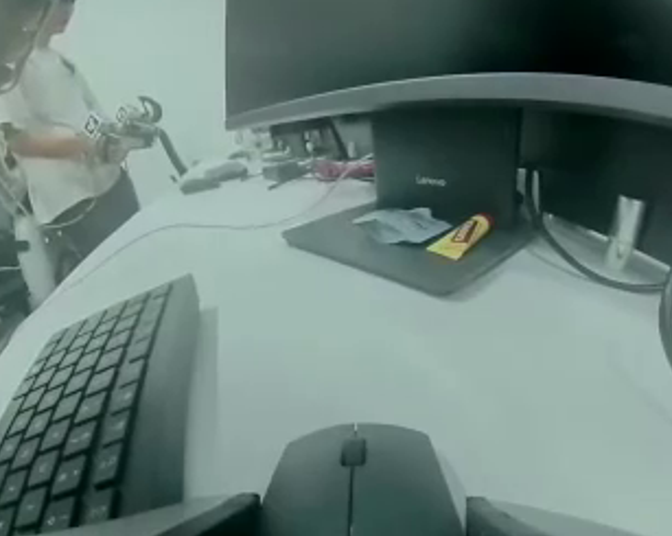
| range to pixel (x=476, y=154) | 0.29 m. |
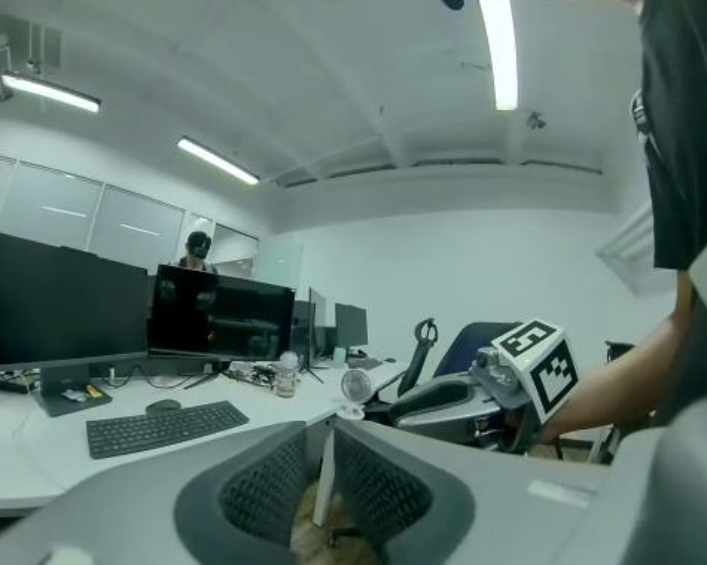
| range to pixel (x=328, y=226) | 3.71 m. |
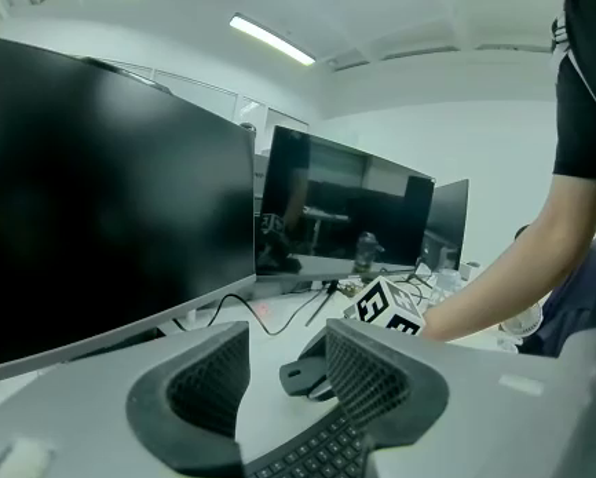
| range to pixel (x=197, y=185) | 0.29 m. |
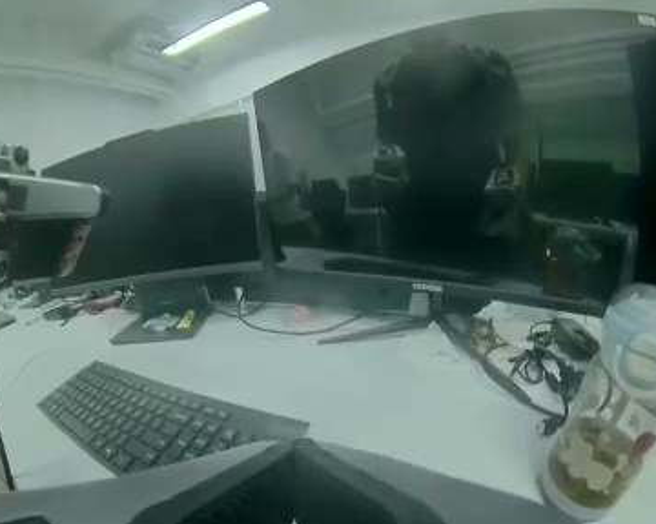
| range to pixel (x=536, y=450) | 0.21 m. |
